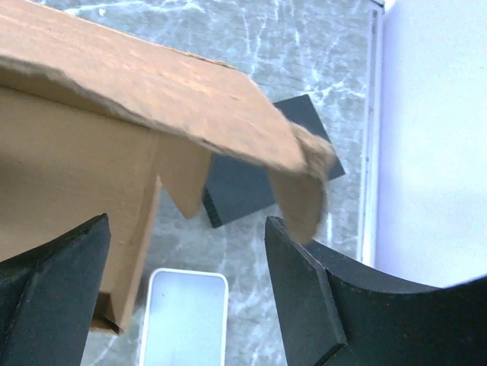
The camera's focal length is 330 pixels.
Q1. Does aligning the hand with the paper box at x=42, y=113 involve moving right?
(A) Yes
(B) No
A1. (B) No

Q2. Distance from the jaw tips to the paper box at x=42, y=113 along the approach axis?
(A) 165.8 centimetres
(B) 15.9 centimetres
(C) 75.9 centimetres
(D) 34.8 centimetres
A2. (B) 15.9 centimetres

